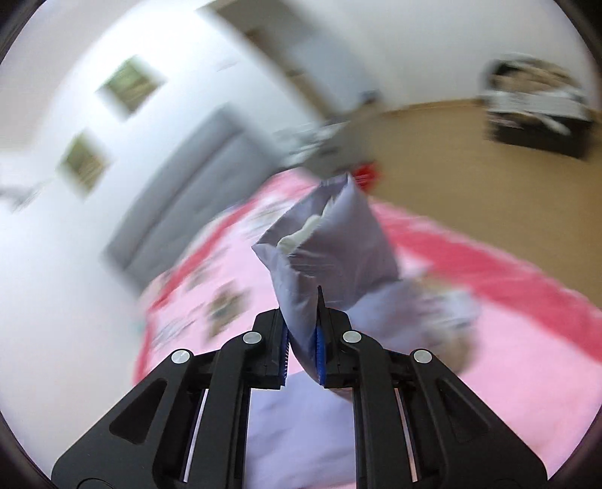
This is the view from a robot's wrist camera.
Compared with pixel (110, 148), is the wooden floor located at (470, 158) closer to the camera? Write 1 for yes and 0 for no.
1
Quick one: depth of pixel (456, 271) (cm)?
Roughly 27.7 cm
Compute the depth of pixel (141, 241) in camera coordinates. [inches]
Roughly 59.5 in
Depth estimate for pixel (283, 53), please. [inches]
Roughly 101.6 in
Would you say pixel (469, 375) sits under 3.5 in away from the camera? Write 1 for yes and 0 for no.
0
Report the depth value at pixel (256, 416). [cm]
Roughly 26.5 cm
